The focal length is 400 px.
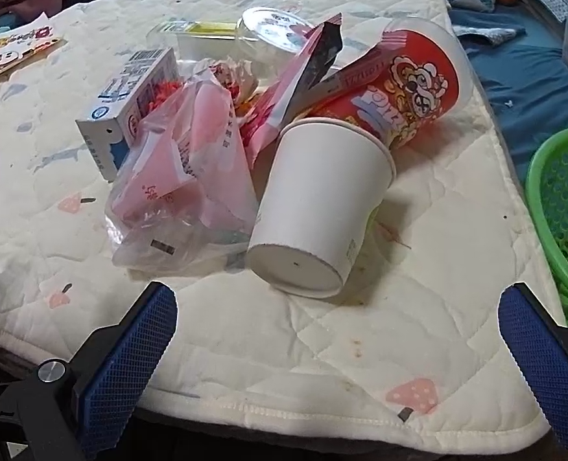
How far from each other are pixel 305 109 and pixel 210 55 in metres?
0.178

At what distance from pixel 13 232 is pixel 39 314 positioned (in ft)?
0.324

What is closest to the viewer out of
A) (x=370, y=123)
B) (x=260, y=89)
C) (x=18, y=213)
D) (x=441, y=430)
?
(x=441, y=430)

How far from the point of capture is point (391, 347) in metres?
0.200

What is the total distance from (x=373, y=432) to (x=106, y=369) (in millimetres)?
137

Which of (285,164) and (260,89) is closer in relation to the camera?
(285,164)

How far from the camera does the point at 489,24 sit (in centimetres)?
107.3

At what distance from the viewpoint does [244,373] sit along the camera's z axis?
200 millimetres

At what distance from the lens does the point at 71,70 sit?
0.473 m

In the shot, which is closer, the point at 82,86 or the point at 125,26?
the point at 82,86

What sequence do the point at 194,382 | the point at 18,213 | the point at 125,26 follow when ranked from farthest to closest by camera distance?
the point at 125,26, the point at 18,213, the point at 194,382

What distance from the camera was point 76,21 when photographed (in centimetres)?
61.7

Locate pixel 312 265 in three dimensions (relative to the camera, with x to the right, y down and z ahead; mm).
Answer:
(14, 17, 192)

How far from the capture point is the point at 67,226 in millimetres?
283

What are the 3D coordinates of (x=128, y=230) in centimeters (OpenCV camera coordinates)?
(-9.5, 0.2, 23.0)

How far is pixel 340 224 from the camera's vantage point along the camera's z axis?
0.642 feet

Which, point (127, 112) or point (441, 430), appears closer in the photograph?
point (441, 430)

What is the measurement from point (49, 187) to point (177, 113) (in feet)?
0.566

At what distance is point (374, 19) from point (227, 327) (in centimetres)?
42.3

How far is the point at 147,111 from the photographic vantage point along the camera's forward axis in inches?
11.37

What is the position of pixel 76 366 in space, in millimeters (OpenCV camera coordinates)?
(-47, 32, 78)

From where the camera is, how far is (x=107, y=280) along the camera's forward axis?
0.248 meters

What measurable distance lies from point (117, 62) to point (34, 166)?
0.643 feet
